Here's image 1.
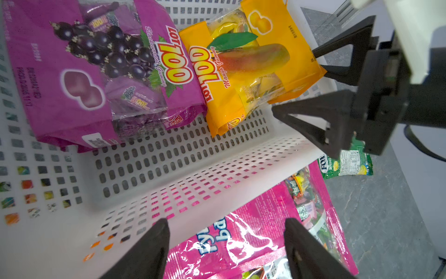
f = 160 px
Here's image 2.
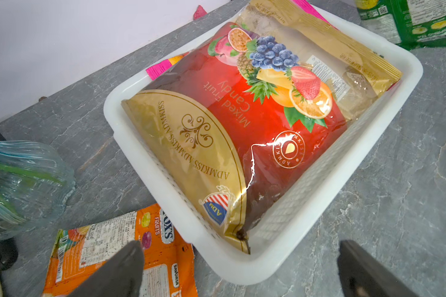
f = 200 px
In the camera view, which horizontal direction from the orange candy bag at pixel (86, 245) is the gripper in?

Right.

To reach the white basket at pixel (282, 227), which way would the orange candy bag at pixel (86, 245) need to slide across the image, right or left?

Right.

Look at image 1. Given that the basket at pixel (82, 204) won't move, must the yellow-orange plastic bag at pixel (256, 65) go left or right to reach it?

Left.

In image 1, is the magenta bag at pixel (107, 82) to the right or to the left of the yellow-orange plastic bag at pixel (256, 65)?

Left.

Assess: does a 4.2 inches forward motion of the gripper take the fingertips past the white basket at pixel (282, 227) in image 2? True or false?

True.

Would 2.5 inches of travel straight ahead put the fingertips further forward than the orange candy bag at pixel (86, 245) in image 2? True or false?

False.

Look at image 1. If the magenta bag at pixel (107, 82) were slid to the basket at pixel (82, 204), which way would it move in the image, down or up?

Down.

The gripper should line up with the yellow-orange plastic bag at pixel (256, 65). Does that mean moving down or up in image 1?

Up.

